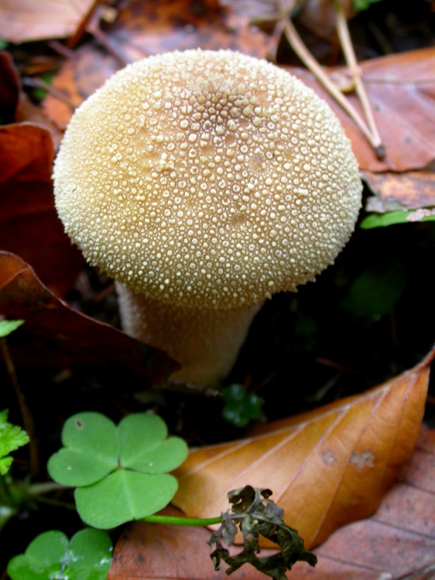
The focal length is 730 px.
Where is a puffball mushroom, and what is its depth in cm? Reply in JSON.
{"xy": [204, 196], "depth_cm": 9.5}
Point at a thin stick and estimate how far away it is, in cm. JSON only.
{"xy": [324, 79], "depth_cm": 13.9}
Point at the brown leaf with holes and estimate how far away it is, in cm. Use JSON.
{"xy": [316, 458], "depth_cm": 11.2}
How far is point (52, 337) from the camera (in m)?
0.117
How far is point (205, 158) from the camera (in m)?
0.096
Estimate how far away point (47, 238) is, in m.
0.128
